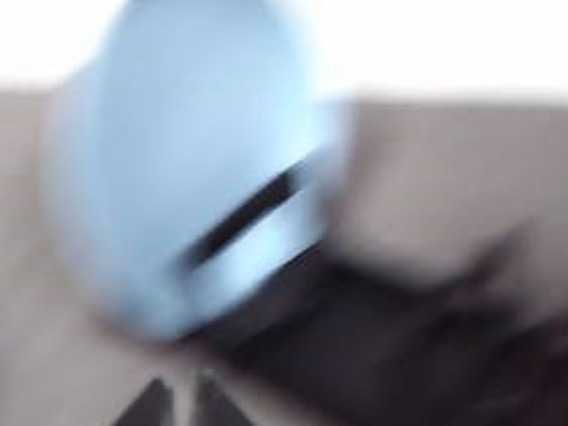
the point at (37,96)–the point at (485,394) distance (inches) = 19
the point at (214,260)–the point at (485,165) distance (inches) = 9
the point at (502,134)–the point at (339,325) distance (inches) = 9
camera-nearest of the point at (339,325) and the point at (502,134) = point at (339,325)
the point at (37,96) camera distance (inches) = 31
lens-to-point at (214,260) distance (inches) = 20
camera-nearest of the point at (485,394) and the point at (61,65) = point at (485,394)
